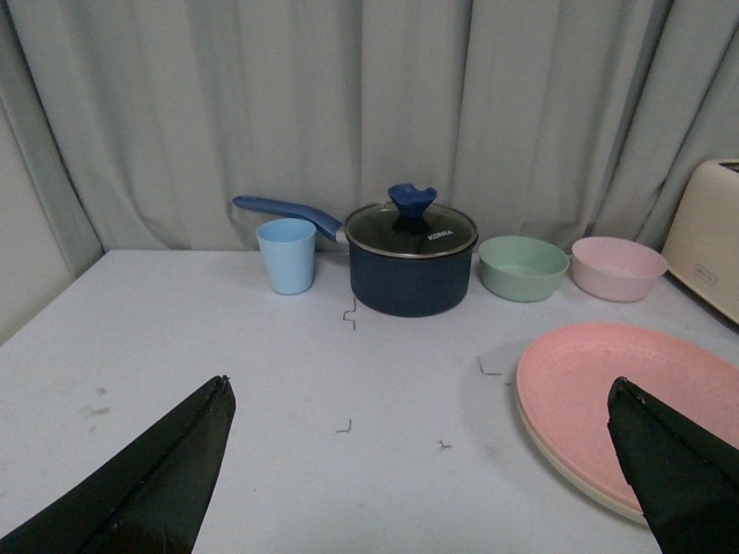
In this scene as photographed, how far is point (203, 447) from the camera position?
0.283ft

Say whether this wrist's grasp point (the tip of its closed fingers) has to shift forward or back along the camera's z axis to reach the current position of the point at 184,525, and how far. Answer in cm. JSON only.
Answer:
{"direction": "back", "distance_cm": 2.1}

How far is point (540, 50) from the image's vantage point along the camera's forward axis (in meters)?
0.531

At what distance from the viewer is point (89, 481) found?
69mm

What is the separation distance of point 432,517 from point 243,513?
14.5 cm

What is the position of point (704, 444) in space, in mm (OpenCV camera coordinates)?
(57, 27, 78)

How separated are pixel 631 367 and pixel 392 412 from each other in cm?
25.8

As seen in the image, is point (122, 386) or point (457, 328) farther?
point (457, 328)

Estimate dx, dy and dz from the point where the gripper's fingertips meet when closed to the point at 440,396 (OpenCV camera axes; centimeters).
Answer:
(6.2, 9.0, 35.5)

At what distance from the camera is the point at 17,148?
0.553m

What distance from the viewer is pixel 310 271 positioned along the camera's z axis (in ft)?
2.035

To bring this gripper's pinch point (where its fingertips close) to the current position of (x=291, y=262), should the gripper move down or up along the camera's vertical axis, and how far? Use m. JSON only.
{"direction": "up", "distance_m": 0.048}

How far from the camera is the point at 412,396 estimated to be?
0.457m

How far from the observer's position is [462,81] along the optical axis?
0.561 metres

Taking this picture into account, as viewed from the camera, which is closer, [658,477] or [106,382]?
[658,477]

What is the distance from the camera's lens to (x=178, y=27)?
1.727 ft

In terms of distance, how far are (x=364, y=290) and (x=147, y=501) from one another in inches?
20.31

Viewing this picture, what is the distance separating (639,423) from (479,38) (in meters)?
0.535

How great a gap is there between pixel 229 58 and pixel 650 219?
2.008ft

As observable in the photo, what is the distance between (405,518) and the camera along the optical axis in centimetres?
34.7

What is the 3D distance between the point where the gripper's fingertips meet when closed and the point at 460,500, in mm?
304

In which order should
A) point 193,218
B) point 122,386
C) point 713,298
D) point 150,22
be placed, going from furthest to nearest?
1. point 193,218
2. point 713,298
3. point 150,22
4. point 122,386

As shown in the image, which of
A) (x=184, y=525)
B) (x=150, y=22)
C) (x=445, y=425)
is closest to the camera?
(x=184, y=525)

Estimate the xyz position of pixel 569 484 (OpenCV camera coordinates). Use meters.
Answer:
(0.162, 0.162, 0.369)

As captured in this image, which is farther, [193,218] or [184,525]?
[193,218]

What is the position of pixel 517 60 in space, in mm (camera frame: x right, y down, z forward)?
(175, -263, 539)

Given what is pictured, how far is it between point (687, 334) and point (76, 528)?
0.638 m
